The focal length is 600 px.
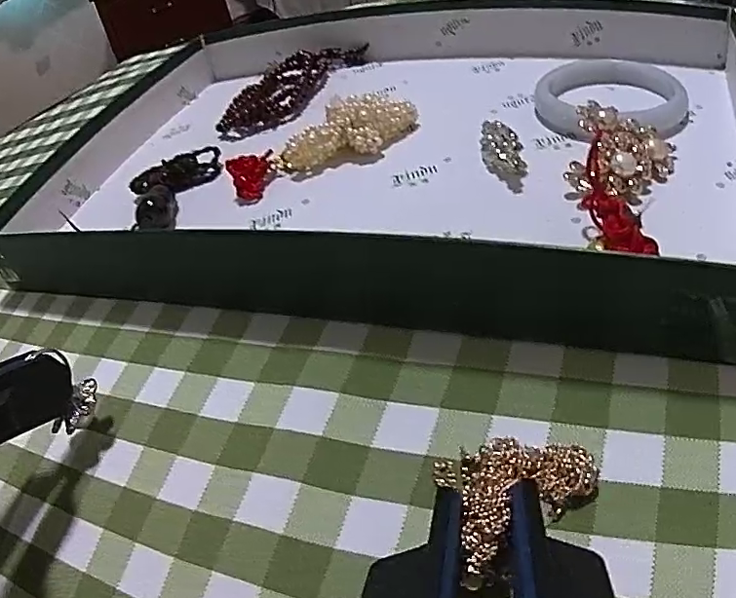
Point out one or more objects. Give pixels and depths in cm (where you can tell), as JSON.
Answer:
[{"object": "small silver trinket", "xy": [85, 399], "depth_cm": 17.4}, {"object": "bunched gold chain", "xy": [511, 470]}]

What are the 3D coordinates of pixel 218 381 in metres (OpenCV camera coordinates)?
(-0.047, 0.024, 0.180)

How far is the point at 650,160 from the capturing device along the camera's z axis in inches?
7.69

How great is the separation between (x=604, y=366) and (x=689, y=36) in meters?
0.21

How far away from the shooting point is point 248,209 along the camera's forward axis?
24.6 centimetres

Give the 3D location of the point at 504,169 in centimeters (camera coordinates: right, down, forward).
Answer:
(5.1, -5.0, 22.0)

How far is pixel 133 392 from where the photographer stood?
7.38 inches

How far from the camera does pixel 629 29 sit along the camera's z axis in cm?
26.5

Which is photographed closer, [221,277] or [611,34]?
[221,277]

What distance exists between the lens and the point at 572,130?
8.87 inches

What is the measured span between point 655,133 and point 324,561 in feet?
0.62

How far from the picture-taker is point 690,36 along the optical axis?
0.824ft

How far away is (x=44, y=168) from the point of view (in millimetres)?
280

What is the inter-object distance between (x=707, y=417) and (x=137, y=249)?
181 mm

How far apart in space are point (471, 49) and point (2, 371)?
276 millimetres

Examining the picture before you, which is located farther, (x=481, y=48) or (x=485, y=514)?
(x=481, y=48)

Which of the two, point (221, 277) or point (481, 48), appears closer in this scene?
point (221, 277)

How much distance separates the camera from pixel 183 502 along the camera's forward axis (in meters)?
0.15
